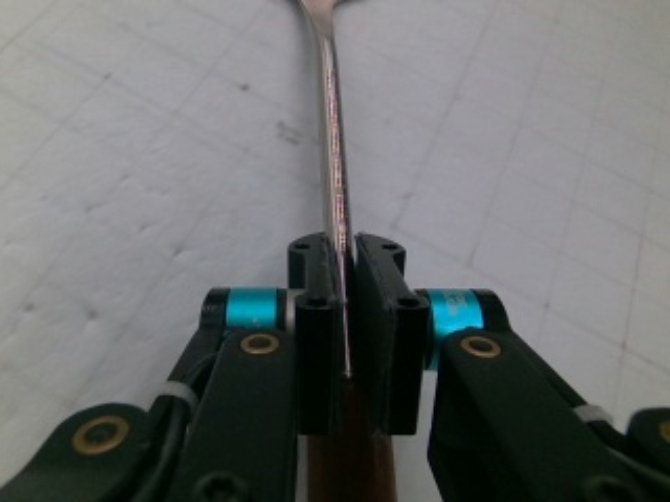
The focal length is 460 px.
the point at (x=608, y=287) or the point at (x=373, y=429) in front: point at (x=373, y=429)
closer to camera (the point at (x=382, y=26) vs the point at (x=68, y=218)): point at (x=68, y=218)
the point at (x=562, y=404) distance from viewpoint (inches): 2
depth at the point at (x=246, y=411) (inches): 2
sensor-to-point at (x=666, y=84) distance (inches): 7
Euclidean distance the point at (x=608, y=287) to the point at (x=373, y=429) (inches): 4
